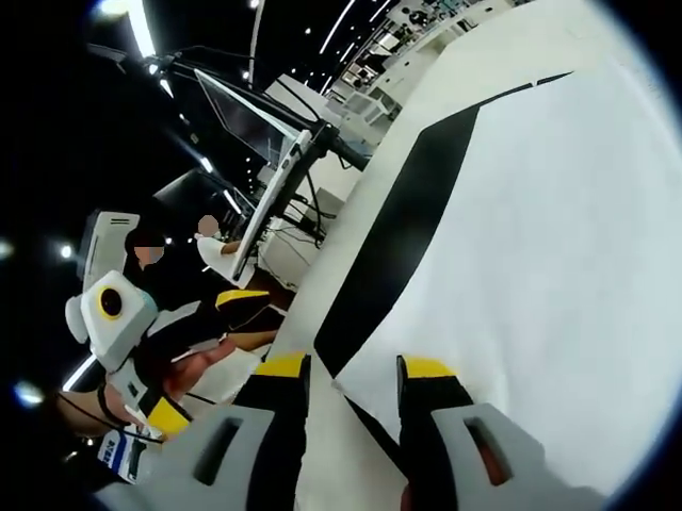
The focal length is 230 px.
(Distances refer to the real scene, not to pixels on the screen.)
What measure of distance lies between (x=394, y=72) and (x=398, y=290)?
2727mm

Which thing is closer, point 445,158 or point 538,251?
point 538,251

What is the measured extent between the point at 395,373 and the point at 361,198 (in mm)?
275

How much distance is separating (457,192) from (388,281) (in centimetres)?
8.9

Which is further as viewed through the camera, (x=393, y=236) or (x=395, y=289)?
(x=393, y=236)

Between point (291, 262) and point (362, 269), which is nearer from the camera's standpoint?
point (362, 269)

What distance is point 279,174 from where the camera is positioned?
29.9cm

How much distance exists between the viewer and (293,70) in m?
3.605

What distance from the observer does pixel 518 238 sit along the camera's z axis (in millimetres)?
90

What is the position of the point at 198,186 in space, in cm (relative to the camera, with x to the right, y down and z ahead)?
(-106.6, -52.3, 127.2)

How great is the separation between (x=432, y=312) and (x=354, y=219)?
0.222 metres

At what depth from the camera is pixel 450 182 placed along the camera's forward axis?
0.543 feet

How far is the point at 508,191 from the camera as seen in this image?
106 millimetres

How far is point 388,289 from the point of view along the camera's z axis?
0.172 metres

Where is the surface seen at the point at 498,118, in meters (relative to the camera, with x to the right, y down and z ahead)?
(0.132, -0.126, 0.138)

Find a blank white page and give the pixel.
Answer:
(554, 235)

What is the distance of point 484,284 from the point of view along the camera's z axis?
9.8 cm

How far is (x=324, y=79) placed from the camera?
3867 millimetres
